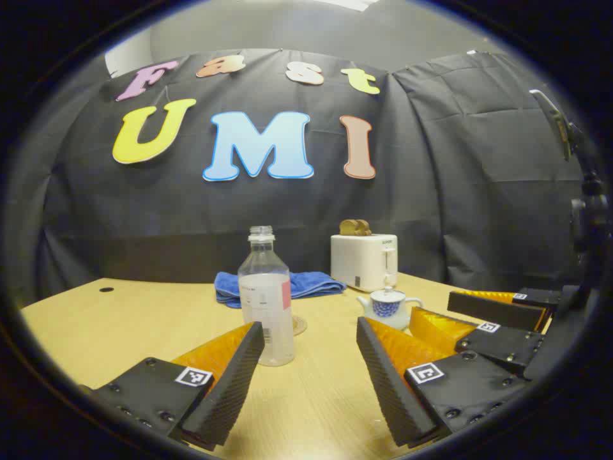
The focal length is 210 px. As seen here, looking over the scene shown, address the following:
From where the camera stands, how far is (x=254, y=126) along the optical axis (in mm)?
588

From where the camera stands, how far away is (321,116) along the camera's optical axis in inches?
25.37

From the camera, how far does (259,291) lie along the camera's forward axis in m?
0.207

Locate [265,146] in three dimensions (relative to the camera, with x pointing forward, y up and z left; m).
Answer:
(0.591, 0.302, 0.129)

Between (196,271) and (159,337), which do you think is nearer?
(159,337)

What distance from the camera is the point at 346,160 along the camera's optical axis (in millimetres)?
668

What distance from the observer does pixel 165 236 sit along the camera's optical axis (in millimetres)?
549

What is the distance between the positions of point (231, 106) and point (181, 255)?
61.7cm

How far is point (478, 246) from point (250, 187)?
2.883 ft

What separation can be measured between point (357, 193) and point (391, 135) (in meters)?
0.382

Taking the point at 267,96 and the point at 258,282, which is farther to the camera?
the point at 267,96

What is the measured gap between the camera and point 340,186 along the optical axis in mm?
666

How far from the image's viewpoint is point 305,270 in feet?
2.071

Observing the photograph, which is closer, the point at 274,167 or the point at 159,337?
the point at 159,337

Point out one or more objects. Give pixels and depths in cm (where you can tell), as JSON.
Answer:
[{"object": "clear uncapped water bottle", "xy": [267, 300]}, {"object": "round woven coaster", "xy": [298, 324], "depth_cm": 32.2}]

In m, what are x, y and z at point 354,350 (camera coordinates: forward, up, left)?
(0.241, -0.196, -0.070)

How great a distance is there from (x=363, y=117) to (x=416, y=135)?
11.04 inches

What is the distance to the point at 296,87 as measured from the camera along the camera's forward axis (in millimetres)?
611
